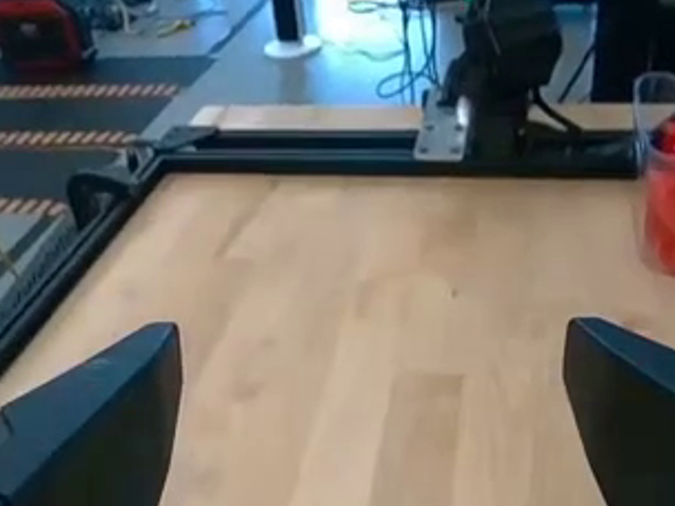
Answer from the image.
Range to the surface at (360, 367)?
531 mm
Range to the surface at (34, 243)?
2450 mm
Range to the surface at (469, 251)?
636 mm
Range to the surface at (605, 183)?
710 mm
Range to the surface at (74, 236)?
730 mm
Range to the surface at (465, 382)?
507 mm
